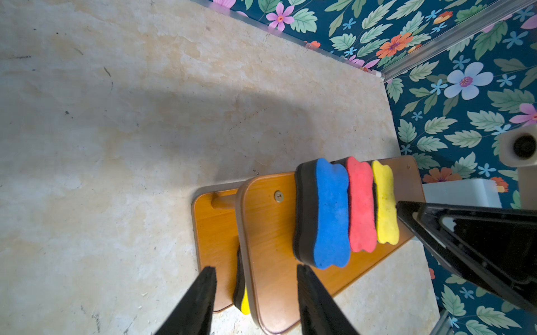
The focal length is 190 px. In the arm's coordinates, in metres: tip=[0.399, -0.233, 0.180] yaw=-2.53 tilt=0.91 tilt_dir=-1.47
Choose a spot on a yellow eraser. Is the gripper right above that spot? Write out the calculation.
Yellow eraser: at (383, 175)
Spot straight below the gripper: (187, 247)
Error right in the image: about 0.138 m
Error up in the image: about 0.067 m
Image right, in the arm's axes = (cos(yaw), sin(yaw)) = (cos(-2.53), sin(-2.53)) = (-0.819, -0.574)
Image up, in the arm's axes = (-sin(yaw), cos(yaw)) = (0.574, -0.819)
Move = error right * image right + error up * image up = 0.138 * (-0.819, -0.574) + 0.067 * (0.574, -0.819) = (-0.075, -0.134) m
Target = tip + move = (0.399, -0.233) + (-0.075, -0.134) = (0.324, -0.367) m
Distance to move = sqrt((-0.075)^2 + (-0.134)^2) = 0.154 m
Lined up (within 0.02 m)? 0.154 >= 0.02, so no
